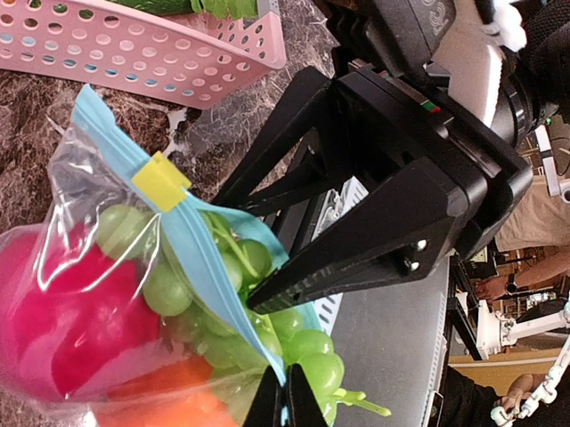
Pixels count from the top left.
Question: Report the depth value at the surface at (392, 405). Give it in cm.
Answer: Around 35.2 cm.

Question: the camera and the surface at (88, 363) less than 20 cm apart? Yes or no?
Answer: yes

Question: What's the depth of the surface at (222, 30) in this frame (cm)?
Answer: Maybe 23.8 cm.

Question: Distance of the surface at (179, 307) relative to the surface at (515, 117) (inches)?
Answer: Close to 6.8 in.

